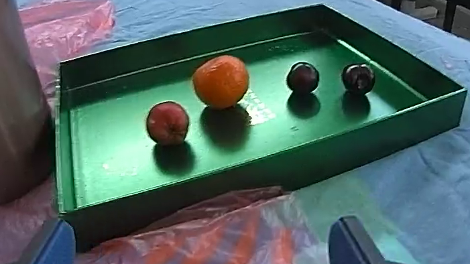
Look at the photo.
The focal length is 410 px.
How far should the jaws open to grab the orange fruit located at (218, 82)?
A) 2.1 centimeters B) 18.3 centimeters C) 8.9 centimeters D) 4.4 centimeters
D) 4.4 centimeters
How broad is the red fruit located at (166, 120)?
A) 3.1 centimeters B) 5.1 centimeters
A) 3.1 centimeters
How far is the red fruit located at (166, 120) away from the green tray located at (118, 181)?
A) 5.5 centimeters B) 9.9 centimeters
A) 5.5 centimeters
